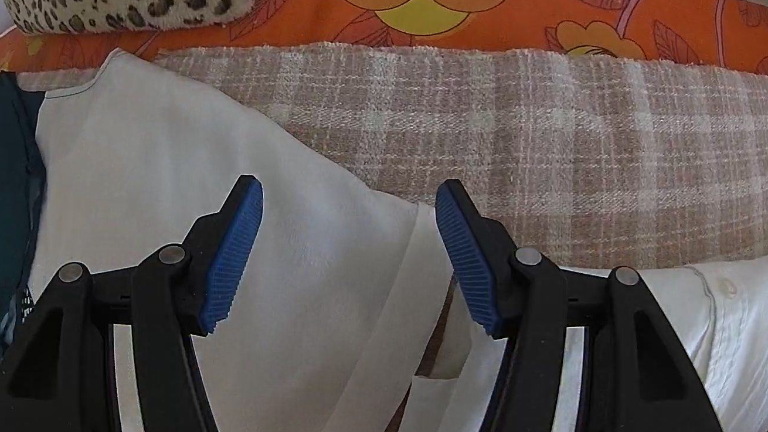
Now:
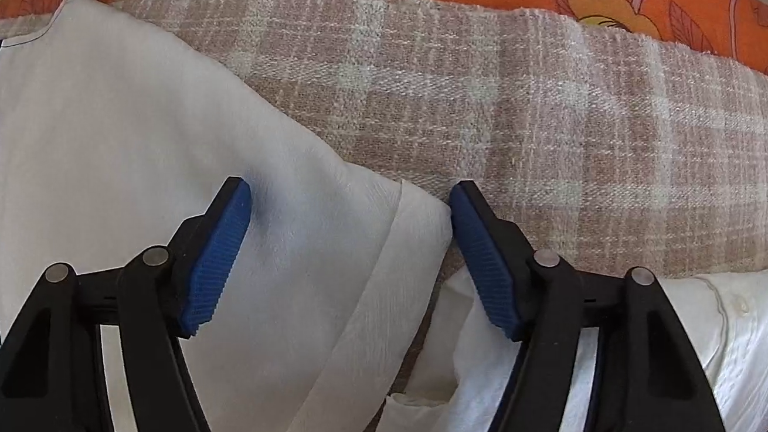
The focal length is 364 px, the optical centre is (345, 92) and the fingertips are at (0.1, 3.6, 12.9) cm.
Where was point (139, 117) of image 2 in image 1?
[191, 161]
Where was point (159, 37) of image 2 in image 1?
[204, 92]
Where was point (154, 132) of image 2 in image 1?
[206, 174]
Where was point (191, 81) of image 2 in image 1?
[235, 129]
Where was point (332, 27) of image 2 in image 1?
[354, 79]
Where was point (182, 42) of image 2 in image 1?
[225, 96]
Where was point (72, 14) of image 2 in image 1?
[117, 71]
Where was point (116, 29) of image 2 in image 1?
[162, 85]
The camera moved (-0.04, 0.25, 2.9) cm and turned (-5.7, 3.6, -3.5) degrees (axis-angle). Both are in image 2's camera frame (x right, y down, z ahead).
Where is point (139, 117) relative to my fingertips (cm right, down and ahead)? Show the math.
Same point in image 1: (191, 161)
Lens distortion: too large to triangulate
Estimated depth ~ 14.4 cm
Right of the camera ~ -9.2 cm
Down from the camera ~ 1.1 cm
From the fingertips = (right, down, depth) - fingertips = (-9.2, 1.1, 14.4) - (0.1, 3.6, 12.9) = (-9.3, -2.5, 1.5) cm
Between the fingers? no
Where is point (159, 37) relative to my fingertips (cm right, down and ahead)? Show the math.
Same point in image 1: (204, 92)
Lens distortion: too large to triangulate
Estimated depth ~ 14.5 cm
Right of the camera ~ -8.2 cm
Down from the camera ~ -2.4 cm
From the fingertips = (right, down, depth) - fingertips = (-8.2, -2.4, 14.5) - (0.1, 3.6, 12.9) = (-8.3, -6.0, 1.6) cm
Between the fingers? no
